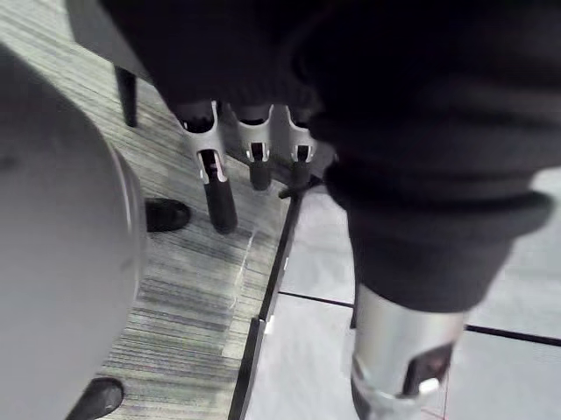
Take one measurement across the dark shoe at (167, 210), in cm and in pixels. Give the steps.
Real size ≈ 6.8 cm
Endpoints: (167, 199), (169, 230)
Size in the image = √((169 − 167)² + (230 − 199)²) = 31 px
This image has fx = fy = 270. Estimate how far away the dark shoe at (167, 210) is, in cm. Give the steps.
Distance from the camera = focal length × real size ÷ size in the image = 270 × 6.8 ÷ 31 = 59.2 cm
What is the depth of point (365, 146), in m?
0.062
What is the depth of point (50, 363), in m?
0.103
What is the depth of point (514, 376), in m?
0.248
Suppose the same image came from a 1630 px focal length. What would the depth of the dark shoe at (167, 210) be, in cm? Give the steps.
Distance from the camera = focal length × real size ÷ size in the image = 1630 × 6.8 ÷ 31 = 357.5 cm
